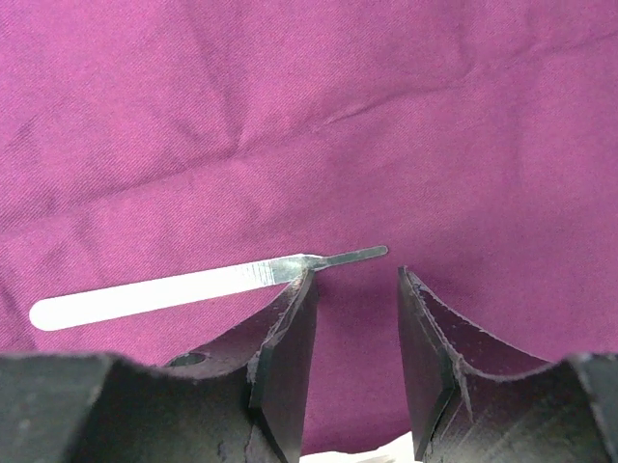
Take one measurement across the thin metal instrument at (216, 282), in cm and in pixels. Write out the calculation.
Real span: about 12.6 cm
Edge pixels: (30, 318), (388, 249)
Span in the image = sqrt((388 - 30)^2 + (318 - 249)^2) = 365 px
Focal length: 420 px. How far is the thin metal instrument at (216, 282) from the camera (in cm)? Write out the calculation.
Depth = focal length * real span / span in the image = 420 * 12.6 / 365 = 14.5 cm
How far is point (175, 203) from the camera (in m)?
0.143
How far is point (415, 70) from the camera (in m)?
0.148
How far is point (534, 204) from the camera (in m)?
0.158
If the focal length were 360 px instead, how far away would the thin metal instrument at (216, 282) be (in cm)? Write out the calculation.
Depth = focal length * real span / span in the image = 360 * 12.6 / 365 = 12.4 cm
